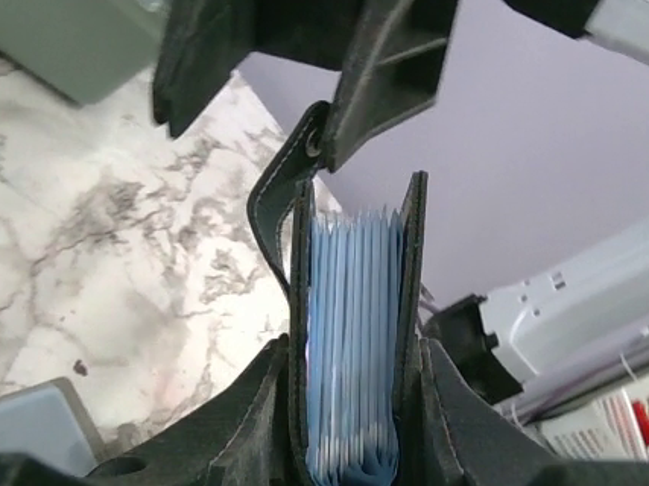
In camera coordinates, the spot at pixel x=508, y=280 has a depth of 77.3 cm.
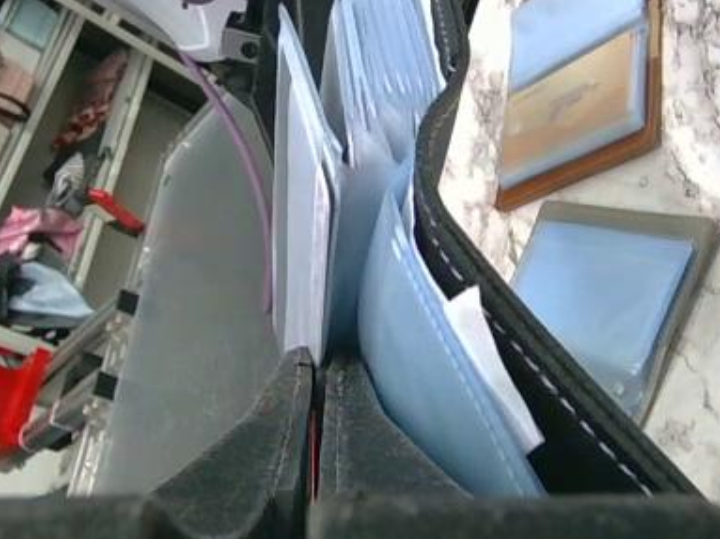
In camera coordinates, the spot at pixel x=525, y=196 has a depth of 41.2 cm.
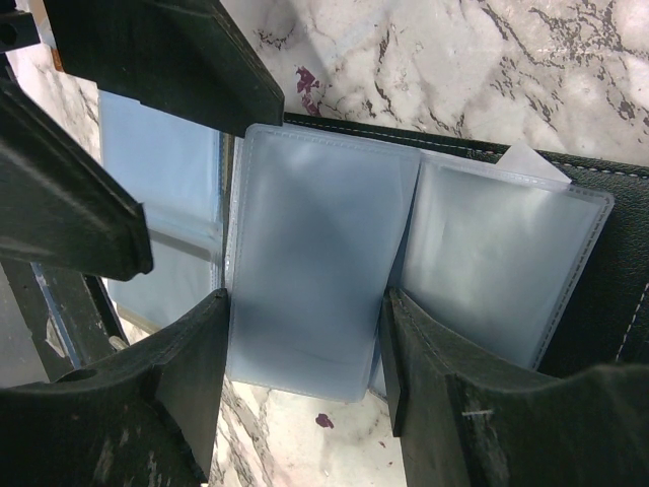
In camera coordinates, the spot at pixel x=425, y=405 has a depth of 8.4 cm.
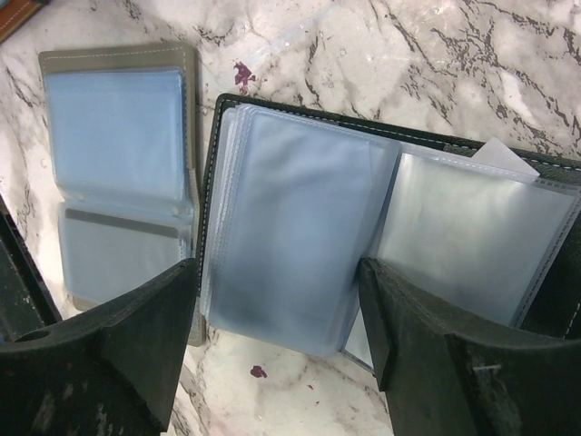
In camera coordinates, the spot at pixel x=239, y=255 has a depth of 14.9 cm.
